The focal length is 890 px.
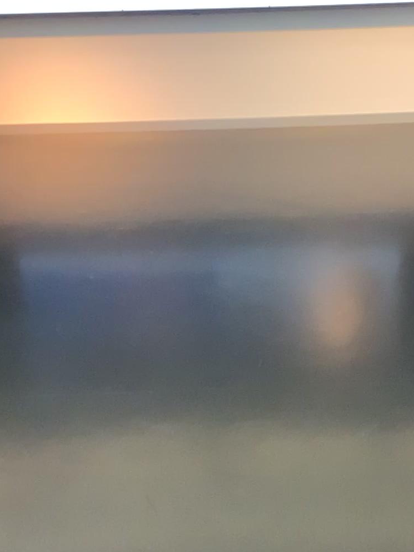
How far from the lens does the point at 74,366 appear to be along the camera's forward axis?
3667 mm

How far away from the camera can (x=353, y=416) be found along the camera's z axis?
3.24m

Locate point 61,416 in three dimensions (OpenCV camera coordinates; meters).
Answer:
(-0.54, 0.52, 3.32)

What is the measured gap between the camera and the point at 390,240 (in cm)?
475

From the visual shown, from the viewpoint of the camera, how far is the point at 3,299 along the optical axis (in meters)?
4.29

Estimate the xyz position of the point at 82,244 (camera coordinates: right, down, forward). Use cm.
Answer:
(-67, -16, 490)

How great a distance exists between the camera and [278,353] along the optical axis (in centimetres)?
370

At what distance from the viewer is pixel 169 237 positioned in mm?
4976

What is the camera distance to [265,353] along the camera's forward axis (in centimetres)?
370

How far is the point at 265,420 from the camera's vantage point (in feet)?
10.6

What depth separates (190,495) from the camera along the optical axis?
2844 mm

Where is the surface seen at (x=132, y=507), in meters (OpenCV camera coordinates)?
(-0.24, 0.74, 2.80)
